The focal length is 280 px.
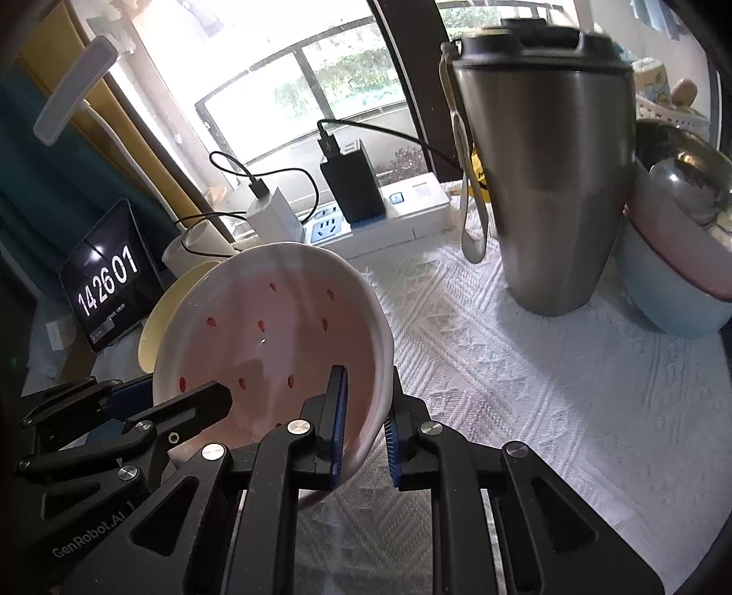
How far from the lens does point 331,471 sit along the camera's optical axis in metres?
0.065

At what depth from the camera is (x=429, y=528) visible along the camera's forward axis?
0.107m

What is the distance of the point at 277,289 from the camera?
146 millimetres

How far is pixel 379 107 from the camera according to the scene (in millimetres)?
1461

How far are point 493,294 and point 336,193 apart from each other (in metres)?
0.150

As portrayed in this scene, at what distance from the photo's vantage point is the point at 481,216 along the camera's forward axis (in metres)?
0.152

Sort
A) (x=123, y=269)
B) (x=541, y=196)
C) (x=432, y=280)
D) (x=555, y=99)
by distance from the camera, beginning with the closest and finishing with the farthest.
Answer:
(x=555, y=99) < (x=541, y=196) < (x=432, y=280) < (x=123, y=269)

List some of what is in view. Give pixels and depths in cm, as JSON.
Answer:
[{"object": "steel tumbler", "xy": [549, 183], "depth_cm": 9.1}]

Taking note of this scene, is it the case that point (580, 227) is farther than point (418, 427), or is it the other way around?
point (580, 227)

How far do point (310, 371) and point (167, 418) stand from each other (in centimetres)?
8.1

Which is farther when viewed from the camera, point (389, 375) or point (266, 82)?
point (266, 82)

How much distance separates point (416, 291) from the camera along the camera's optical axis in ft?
0.692

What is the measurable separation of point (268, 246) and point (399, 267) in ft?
0.413

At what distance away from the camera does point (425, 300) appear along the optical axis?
203 mm

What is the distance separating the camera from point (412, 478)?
65mm

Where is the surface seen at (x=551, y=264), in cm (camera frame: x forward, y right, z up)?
(12.5, 10.1, 1.8)

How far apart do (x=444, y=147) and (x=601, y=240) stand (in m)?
0.282

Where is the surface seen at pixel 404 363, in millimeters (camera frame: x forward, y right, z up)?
(178, 27, -42)
